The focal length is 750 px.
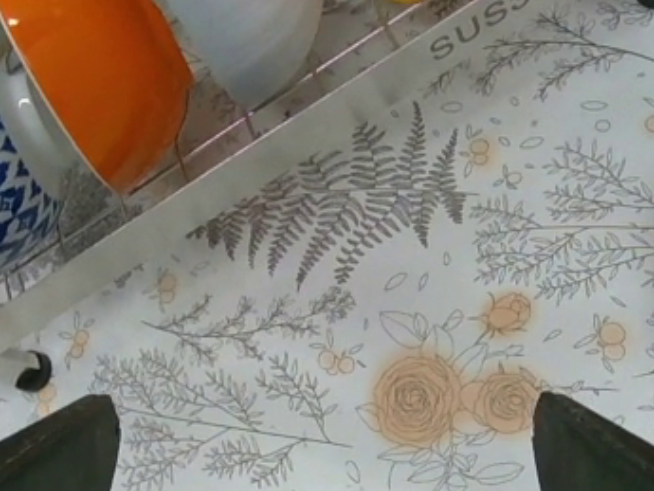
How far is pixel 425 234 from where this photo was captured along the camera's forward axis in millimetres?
358

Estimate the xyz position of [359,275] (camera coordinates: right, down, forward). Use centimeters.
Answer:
(1.6, 1.5, 36.4)

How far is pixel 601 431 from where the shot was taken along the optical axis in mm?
116

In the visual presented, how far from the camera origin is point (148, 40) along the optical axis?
32.1 cm

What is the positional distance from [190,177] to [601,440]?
0.34 metres

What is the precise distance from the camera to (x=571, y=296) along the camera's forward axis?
0.32 m

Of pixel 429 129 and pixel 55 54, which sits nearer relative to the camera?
pixel 55 54

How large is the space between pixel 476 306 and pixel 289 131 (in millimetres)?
114

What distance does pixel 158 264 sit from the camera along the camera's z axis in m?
0.41

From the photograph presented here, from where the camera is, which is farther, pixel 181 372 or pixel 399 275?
pixel 181 372

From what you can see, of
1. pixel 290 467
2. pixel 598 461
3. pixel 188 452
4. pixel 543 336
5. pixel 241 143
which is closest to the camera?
pixel 598 461

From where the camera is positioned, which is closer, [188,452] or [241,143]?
[188,452]

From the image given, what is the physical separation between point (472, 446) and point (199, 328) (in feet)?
0.51

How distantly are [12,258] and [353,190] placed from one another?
170 millimetres

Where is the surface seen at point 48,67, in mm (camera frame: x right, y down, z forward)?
(-109, -69, 297)

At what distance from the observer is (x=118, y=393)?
0.39 meters

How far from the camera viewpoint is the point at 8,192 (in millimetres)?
334

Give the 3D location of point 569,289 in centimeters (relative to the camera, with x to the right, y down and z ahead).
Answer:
(10.6, 1.9, 32.3)

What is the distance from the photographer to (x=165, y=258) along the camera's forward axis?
41.1 centimetres

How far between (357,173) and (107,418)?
0.26 meters

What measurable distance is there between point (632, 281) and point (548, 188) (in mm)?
57

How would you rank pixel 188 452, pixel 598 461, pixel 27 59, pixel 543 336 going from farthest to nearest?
pixel 188 452 → pixel 543 336 → pixel 27 59 → pixel 598 461

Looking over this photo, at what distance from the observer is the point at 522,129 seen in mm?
357
